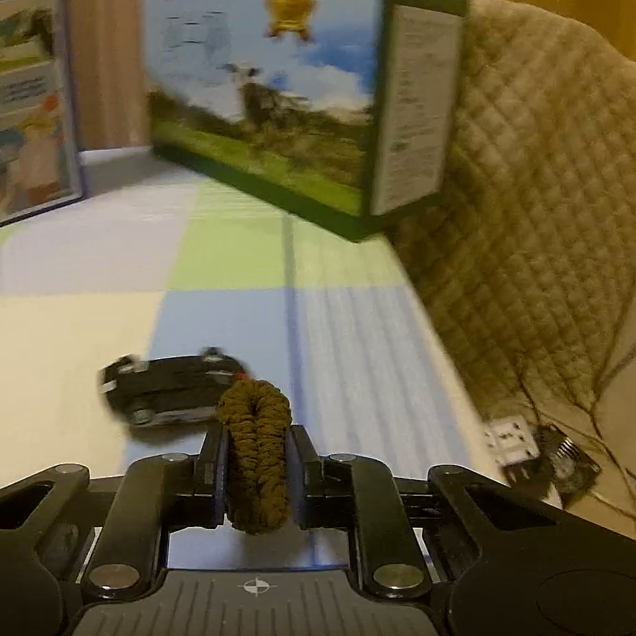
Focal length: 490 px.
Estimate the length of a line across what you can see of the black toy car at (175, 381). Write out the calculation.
Physical size ~ 3.1 cm
Opposite edges: (173, 357), (180, 426)
Size in the image = sqrt((180 - 173)**2 + (426 - 357)**2) = 69 px
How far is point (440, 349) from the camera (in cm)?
25.1
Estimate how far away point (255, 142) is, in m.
0.37
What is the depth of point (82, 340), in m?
0.26
